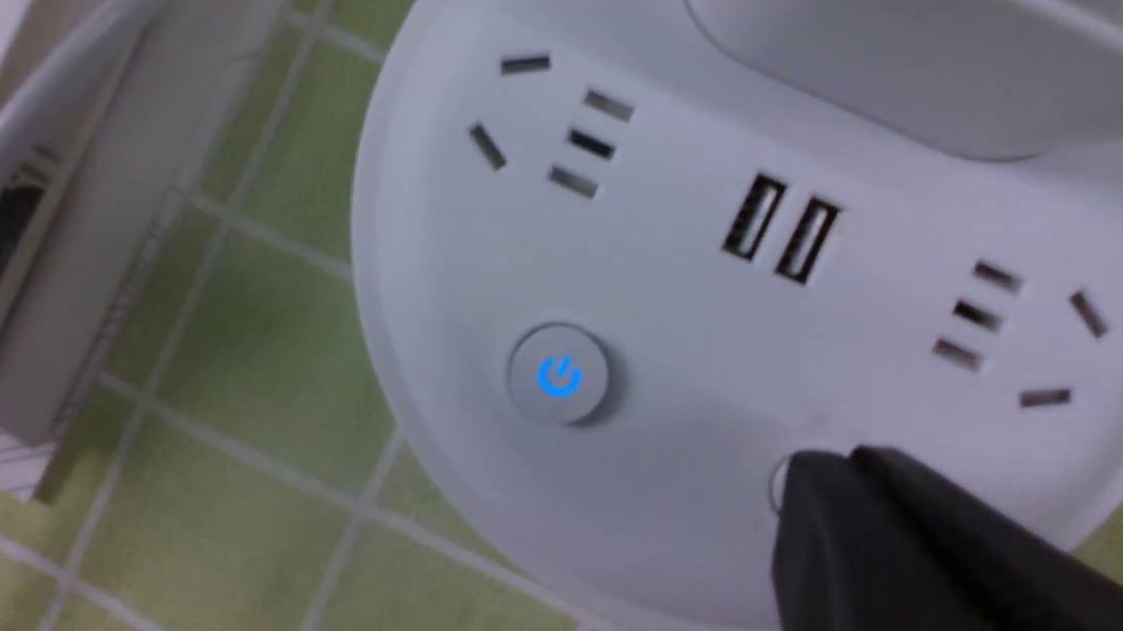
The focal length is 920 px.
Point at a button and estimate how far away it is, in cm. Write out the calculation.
Location: (556, 360)
Endpoints: (558, 324), (558, 423)
Apparent size = 423 - 324 = 99 px
Actual size ≈ 1.6 cm
Distance = focal length × actual size / apparent size = 920 × 1.6 / 99 = 14.9 cm
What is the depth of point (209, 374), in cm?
18.2
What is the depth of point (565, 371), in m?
0.15
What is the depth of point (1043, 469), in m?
0.14
